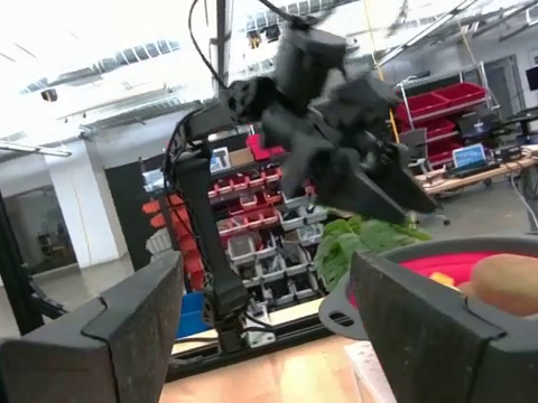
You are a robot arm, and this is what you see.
Along the gripper's own axes, the perforated white stand at (369, 375) is offset from the fingertips by 12.1 centimeters right, 21.9 centimeters down and 16.5 centimeters forward.
